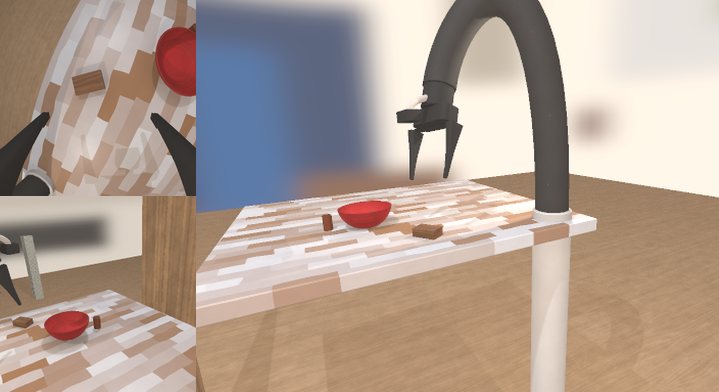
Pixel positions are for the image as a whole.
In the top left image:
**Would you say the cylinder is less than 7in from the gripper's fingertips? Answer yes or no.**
No

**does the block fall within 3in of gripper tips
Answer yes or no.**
No

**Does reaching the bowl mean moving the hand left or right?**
Right

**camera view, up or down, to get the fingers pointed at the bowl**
Up

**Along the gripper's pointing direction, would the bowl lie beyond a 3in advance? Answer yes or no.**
Yes

